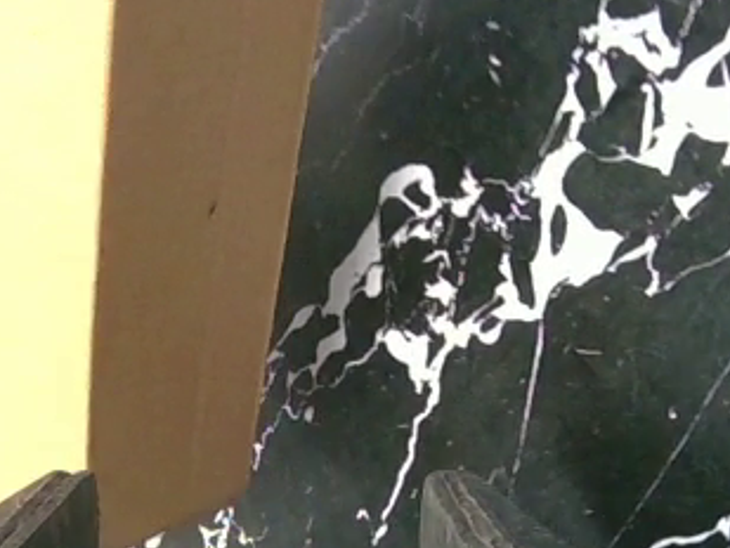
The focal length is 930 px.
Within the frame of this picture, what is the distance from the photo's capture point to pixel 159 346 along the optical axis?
0.180 m

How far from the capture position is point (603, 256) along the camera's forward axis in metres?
0.177

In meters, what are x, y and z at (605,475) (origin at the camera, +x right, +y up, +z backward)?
(0.044, -0.037, -0.170)

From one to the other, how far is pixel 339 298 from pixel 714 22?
11.4cm

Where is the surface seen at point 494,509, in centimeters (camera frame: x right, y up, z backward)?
(1.7, -3.1, -12.1)

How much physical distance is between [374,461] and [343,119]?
90 mm

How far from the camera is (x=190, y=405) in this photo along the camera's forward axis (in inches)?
7.56

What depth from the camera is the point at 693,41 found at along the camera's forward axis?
0.168 m

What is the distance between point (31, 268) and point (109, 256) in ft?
0.064

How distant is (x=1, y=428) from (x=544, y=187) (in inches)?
4.82

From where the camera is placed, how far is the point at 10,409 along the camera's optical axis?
0.610ft

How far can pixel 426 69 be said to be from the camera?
0.741 ft

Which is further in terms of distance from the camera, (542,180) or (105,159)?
(542,180)

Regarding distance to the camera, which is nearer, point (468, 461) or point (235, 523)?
point (468, 461)

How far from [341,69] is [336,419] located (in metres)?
0.093

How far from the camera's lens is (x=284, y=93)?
0.183 m

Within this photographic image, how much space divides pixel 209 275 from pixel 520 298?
0.208ft

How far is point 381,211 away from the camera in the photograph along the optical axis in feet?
0.767

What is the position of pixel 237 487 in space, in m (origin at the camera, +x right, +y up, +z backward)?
(-0.030, -0.051, -0.215)

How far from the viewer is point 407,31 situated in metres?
0.234

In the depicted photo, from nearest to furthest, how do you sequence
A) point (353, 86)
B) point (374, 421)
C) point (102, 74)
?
point (102, 74), point (374, 421), point (353, 86)

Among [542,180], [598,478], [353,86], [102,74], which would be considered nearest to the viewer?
[102,74]

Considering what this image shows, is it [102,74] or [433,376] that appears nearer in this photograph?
[102,74]
